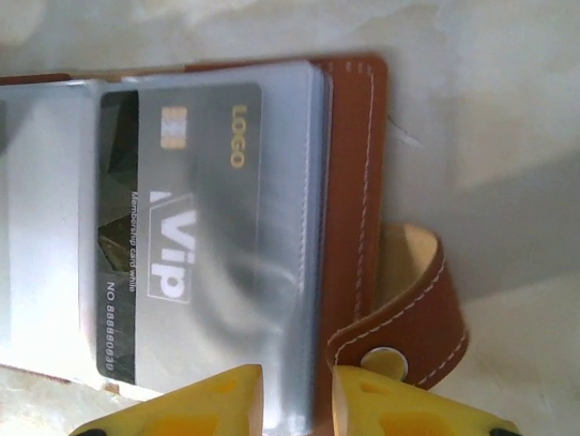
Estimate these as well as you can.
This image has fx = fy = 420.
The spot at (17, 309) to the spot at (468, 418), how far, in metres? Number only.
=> 0.144
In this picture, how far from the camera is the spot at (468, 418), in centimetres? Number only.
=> 6.6
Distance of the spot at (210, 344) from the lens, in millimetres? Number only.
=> 115
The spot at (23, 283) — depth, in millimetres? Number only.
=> 140
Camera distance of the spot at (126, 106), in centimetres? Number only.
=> 12.0
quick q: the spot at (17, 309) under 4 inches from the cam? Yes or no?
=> No.
